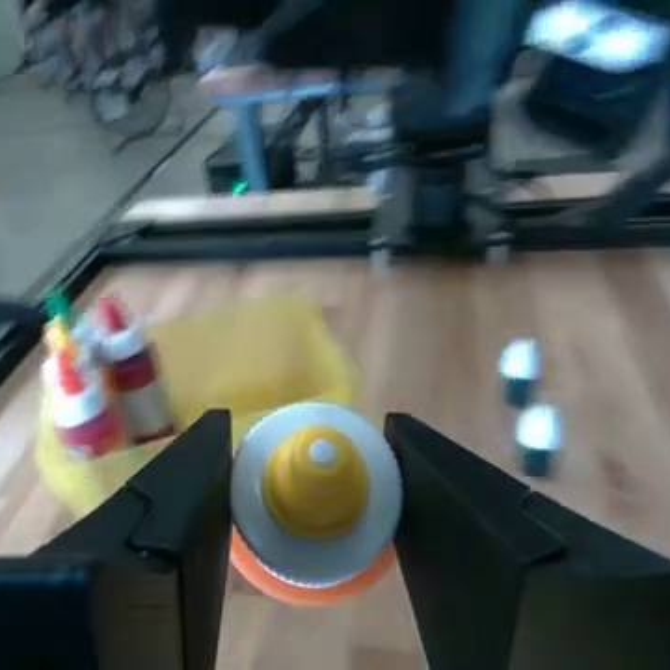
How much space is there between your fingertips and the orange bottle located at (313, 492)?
About 2.2 cm
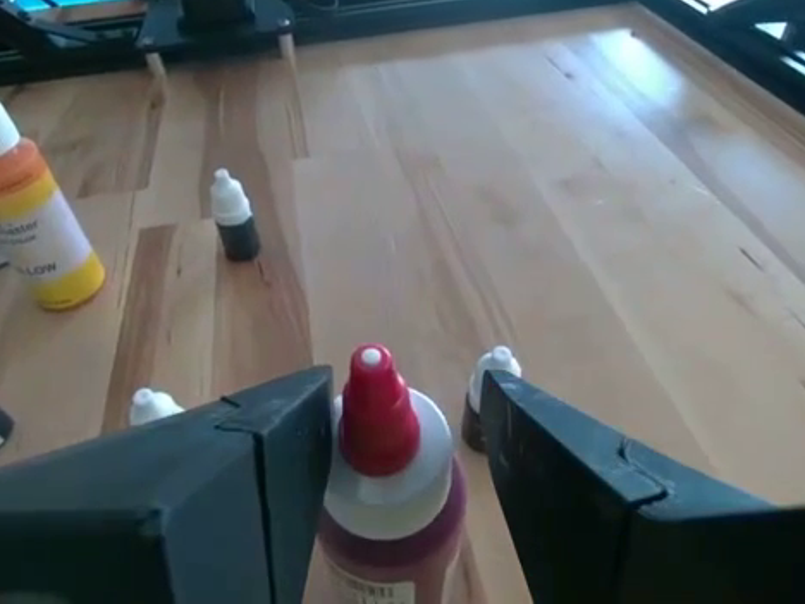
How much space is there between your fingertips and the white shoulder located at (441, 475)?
About 1.7 cm
